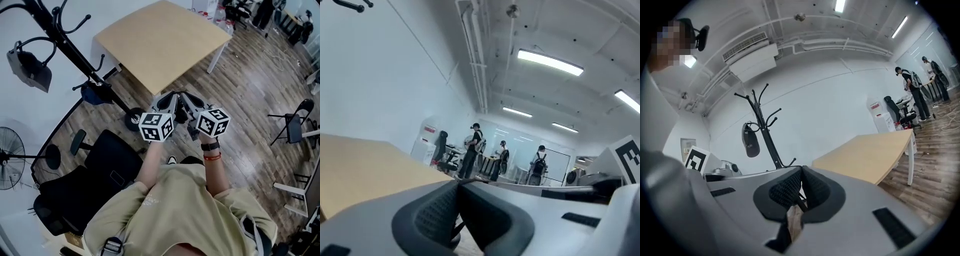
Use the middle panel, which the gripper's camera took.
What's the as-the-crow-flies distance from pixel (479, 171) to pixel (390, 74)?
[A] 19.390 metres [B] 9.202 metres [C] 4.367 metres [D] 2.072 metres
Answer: C
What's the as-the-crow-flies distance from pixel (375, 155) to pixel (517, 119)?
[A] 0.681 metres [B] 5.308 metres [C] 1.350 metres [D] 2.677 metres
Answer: B
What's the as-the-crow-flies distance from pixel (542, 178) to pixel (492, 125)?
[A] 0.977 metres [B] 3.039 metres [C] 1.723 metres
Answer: B
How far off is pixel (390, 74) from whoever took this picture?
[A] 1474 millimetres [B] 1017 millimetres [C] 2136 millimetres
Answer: B
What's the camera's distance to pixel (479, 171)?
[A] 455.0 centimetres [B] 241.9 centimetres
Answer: A
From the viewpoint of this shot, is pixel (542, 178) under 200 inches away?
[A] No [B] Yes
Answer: B
